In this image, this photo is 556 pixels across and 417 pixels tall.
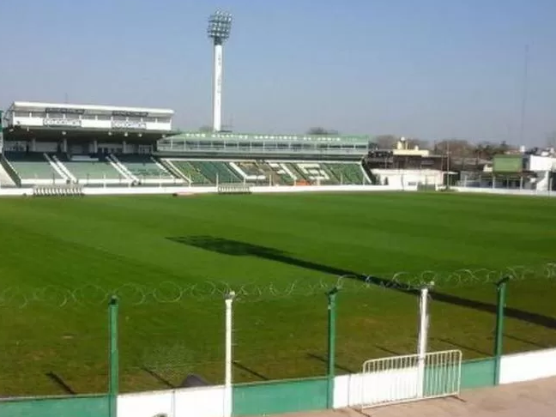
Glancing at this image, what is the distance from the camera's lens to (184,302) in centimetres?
1533

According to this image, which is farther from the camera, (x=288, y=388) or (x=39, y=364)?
(x=39, y=364)

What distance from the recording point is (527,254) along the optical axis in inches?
989

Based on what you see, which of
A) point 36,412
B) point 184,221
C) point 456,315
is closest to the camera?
point 36,412

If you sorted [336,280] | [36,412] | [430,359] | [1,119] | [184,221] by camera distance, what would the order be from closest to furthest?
[36,412] → [430,359] → [336,280] → [184,221] → [1,119]

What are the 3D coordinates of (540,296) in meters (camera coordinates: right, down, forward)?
(6.57, 2.21, 17.35)

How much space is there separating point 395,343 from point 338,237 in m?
16.3

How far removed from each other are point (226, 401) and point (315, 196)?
51.9 metres

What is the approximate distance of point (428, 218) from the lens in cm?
3878

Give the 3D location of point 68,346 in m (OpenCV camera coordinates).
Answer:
(-3.67, 2.42, 11.43)

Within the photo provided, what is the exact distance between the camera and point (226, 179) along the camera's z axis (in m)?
73.4

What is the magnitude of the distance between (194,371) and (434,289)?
8863mm

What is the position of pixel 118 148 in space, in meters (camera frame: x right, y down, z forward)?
(-17.33, -6.59, 71.19)

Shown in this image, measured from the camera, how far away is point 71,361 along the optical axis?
1061 cm

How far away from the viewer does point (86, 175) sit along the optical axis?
6508 centimetres

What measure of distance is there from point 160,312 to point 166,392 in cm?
615

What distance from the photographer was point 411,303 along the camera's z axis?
1618 centimetres

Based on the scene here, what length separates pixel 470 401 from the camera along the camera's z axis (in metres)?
9.45

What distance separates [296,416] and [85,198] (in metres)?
44.5

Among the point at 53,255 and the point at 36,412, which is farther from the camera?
the point at 53,255

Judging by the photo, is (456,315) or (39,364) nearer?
(39,364)

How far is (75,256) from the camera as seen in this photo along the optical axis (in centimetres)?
2144

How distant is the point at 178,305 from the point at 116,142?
192ft
